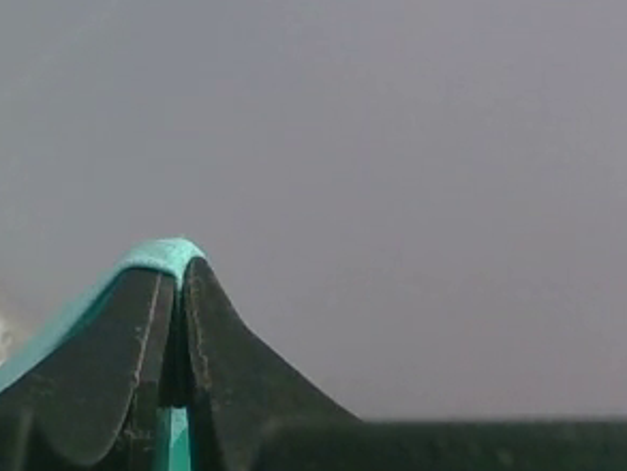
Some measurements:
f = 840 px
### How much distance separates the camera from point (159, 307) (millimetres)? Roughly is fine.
I'd say 114 millimeters.

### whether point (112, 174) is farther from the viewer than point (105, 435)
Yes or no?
yes

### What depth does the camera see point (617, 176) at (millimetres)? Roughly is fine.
It's about 858 millimeters away.

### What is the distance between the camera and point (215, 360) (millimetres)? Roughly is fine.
94 millimeters from the camera.

